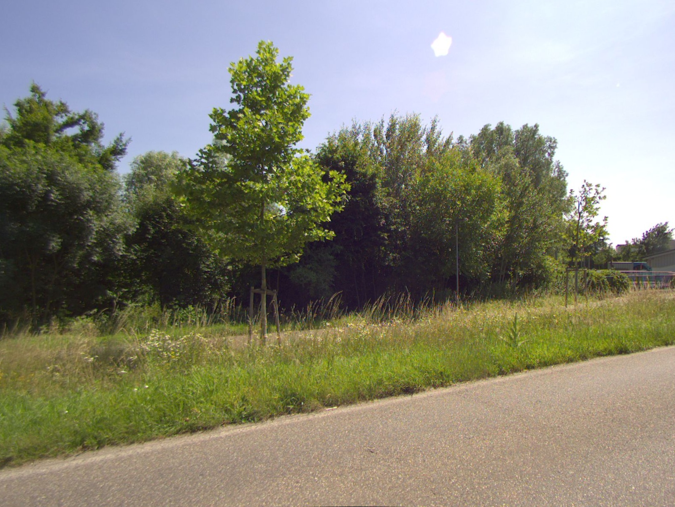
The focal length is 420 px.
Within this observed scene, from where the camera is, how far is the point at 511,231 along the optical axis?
2309 centimetres

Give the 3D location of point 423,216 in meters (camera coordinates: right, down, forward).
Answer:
(4.46, -1.80, 21.12)

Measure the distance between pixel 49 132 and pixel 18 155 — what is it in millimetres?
4376

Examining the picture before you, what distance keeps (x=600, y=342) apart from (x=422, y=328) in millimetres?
3098

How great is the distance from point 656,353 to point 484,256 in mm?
19326

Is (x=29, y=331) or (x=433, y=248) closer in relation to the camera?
(x=29, y=331)

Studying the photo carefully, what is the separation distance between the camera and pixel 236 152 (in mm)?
9436

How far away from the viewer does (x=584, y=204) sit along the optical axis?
14971mm

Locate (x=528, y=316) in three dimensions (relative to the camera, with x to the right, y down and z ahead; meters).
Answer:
(4.36, 1.37, 9.25)

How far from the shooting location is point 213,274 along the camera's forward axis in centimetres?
2052

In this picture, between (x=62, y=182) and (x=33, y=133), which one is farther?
(x=33, y=133)

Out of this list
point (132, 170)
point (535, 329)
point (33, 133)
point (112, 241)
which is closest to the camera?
point (535, 329)

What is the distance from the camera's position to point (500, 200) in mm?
24892

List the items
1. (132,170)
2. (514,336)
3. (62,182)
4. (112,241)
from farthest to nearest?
1. (132,170)
2. (112,241)
3. (62,182)
4. (514,336)

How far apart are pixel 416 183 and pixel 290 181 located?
493 inches

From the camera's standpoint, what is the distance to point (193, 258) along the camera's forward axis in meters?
18.6

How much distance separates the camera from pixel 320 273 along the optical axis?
60.7 feet

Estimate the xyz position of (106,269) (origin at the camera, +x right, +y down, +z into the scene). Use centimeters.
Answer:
(-1163, 79, 2169)

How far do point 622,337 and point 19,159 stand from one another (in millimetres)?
19859

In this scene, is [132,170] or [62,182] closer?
[62,182]

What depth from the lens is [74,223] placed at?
58.2ft

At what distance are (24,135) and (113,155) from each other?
11.5 ft

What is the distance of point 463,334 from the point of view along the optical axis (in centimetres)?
817
